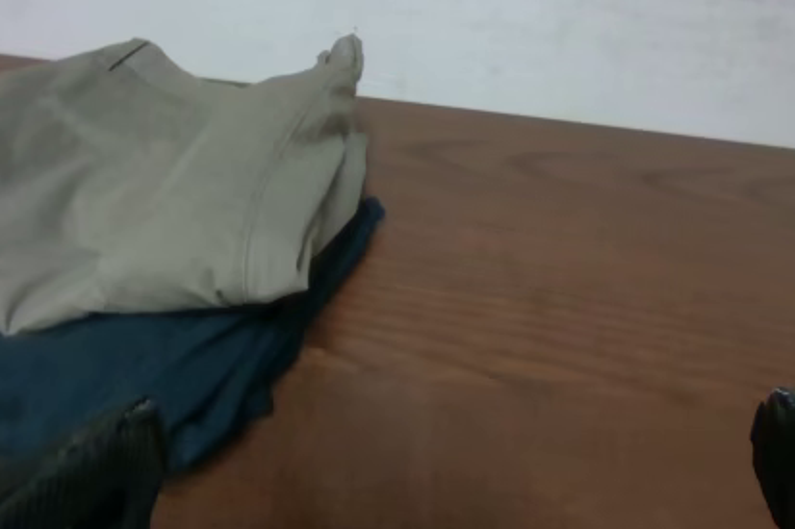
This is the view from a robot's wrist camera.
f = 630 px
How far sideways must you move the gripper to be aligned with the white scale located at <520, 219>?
No white scale in view, so I can't say.
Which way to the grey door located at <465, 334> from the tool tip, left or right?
I can't spot any grey door.
